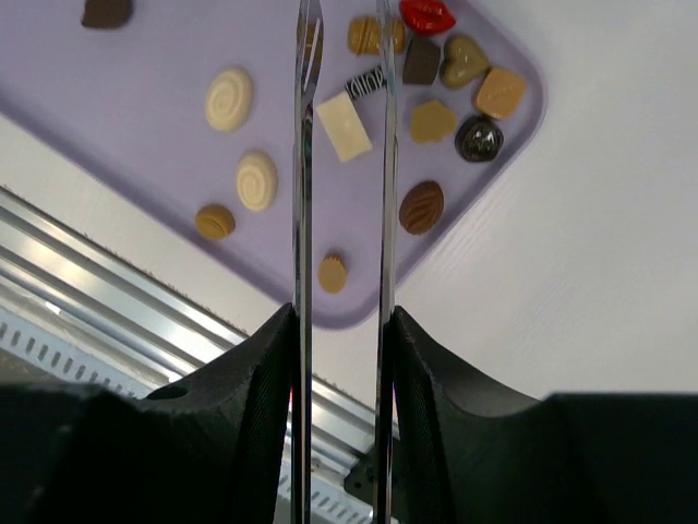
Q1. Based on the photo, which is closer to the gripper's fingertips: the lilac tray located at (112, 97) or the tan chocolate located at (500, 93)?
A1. tan chocolate

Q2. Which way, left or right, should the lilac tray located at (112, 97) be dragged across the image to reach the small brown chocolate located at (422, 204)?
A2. right

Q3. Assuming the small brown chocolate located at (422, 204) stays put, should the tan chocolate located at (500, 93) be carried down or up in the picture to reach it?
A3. down

